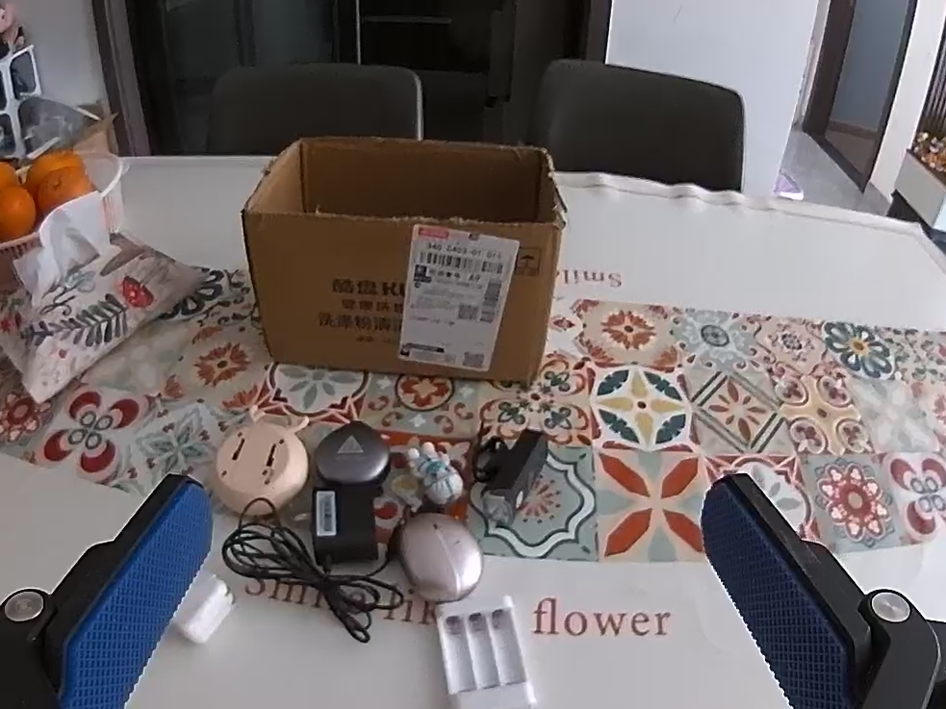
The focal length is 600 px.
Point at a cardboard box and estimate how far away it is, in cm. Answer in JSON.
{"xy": [343, 317], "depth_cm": 47.5}
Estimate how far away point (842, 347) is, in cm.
54.6
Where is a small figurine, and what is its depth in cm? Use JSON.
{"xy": [439, 478], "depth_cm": 39.5}
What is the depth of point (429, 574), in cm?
33.9
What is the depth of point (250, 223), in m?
0.43
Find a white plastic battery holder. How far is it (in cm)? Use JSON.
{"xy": [482, 639], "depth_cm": 32.4}
